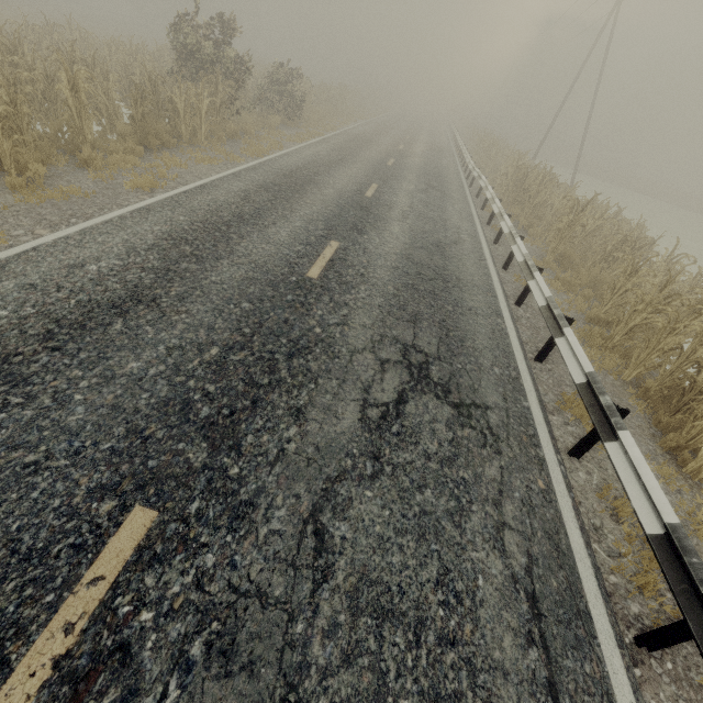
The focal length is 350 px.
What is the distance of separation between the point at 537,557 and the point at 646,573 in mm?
1081

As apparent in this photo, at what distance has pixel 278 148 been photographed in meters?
13.2

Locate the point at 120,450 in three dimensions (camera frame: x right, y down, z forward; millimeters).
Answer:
(-1853, 797, 2816)

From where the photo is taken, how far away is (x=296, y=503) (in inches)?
112

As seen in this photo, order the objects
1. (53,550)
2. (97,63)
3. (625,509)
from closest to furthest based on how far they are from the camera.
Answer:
(53,550) → (625,509) → (97,63)

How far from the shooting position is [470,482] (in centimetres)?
349

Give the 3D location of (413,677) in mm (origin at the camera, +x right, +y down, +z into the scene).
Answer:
(391, 2050, 2213)

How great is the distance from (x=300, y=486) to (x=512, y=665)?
192 centimetres

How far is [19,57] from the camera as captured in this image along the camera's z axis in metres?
8.52

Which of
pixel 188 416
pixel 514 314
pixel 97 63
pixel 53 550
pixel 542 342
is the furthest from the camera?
pixel 97 63

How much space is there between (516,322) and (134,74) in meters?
16.0

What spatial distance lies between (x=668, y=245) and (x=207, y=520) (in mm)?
30343

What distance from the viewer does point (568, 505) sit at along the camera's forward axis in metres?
3.65

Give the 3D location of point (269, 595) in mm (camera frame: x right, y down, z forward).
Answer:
(-542, 1619, 2328)

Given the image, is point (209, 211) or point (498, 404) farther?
point (209, 211)

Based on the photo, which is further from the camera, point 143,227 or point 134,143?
point 134,143

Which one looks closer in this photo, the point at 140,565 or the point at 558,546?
the point at 140,565

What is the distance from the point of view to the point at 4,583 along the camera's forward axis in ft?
6.74

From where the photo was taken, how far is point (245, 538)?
8.37 ft

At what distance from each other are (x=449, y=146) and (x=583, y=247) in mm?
19857

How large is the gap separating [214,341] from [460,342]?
3.58 meters

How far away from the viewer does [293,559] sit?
2.53 m
